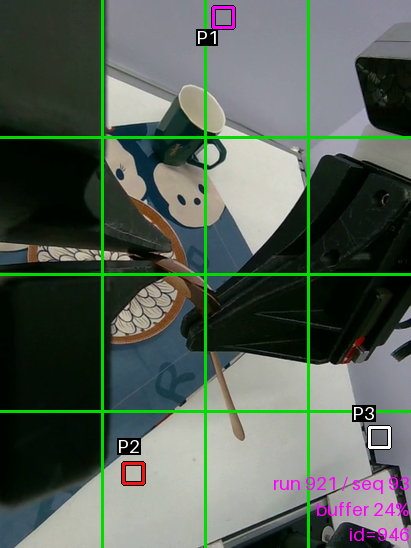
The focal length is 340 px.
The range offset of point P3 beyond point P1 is 12.6cm.
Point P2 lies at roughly 37.8cm from the camera.
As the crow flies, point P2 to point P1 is 66.8cm.
